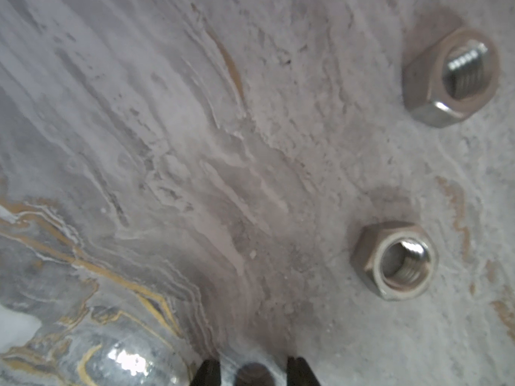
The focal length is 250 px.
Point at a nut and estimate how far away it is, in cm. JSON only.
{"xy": [452, 75], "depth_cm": 8.8}
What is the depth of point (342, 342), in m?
0.10
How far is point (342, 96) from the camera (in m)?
0.09
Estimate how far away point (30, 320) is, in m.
0.09
